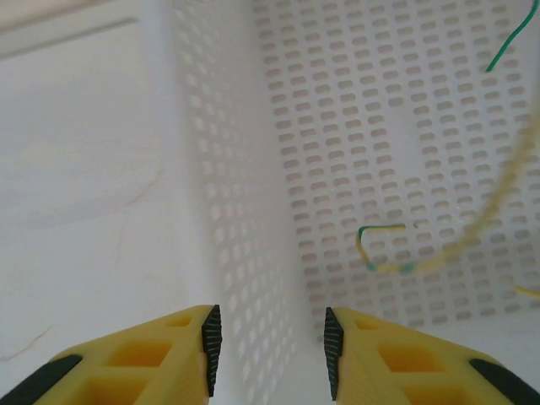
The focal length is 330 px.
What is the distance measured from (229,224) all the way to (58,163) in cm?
17.6

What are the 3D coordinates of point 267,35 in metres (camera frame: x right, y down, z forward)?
(0.000, -0.118, 0.234)

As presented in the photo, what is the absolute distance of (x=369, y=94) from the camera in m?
0.229

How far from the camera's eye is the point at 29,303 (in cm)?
25.2

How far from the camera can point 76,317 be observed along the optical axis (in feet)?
0.817

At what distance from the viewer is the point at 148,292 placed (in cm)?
24.5

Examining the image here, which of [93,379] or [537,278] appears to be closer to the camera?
[93,379]

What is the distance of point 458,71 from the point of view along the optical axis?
224mm

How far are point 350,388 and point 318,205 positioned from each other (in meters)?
0.169

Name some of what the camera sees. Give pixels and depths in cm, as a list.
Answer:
- short green-tipped bend (361, 245): 22.9 cm

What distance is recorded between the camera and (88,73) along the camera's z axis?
0.251 meters

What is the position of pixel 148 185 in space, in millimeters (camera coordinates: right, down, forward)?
(-89, -13, 246)

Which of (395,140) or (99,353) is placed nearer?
(99,353)

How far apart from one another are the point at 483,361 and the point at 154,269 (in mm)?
222

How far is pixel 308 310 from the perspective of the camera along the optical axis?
0.231m

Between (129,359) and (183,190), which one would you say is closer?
(129,359)

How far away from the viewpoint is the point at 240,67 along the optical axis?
0.207 metres

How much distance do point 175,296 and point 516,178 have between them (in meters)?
0.251
